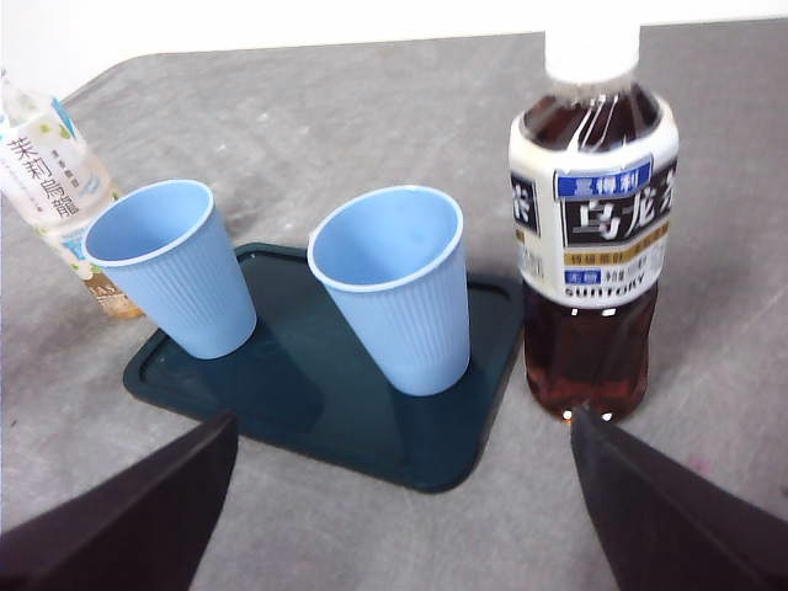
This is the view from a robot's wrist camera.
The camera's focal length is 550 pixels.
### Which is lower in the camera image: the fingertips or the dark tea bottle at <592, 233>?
the fingertips

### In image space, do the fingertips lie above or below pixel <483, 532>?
above

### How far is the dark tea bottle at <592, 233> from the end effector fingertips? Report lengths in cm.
12.4

